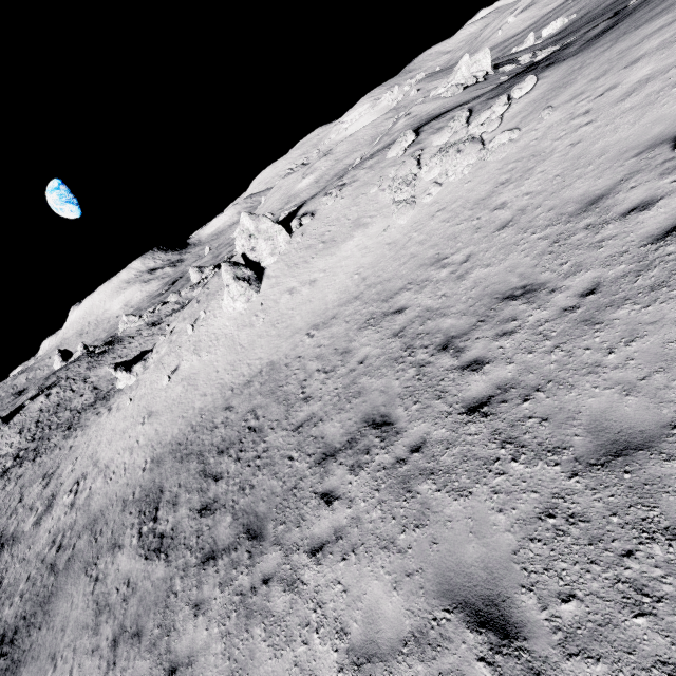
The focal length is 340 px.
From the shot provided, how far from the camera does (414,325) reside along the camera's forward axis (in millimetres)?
9586

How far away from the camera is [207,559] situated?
348 inches

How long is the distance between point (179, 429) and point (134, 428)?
546 cm

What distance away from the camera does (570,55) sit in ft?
44.0

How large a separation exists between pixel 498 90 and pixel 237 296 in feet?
56.1

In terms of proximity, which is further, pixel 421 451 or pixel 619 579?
pixel 421 451

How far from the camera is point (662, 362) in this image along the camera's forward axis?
435 cm

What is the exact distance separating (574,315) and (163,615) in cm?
1153

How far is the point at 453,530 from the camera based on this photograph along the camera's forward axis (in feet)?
16.0

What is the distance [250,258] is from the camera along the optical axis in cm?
2198

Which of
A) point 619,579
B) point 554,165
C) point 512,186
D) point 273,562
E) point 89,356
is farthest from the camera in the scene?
point 89,356

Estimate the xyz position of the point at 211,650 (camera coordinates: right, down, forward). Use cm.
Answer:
(-251, 621, 673)

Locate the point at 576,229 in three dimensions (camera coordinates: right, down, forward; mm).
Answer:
(5098, -2317, 7234)

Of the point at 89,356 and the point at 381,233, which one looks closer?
the point at 381,233

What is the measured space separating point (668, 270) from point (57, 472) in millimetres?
35263

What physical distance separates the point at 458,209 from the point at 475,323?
6.02 m

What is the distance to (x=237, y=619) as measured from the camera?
22.4 feet

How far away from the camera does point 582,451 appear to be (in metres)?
4.36

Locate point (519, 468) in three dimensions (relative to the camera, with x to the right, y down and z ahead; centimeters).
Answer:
(258, 186, 481)

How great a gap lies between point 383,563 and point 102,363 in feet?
177

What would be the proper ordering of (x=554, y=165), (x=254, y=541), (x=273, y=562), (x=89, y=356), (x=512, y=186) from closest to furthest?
(x=273, y=562)
(x=254, y=541)
(x=554, y=165)
(x=512, y=186)
(x=89, y=356)

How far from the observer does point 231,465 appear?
11500mm

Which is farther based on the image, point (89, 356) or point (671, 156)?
point (89, 356)
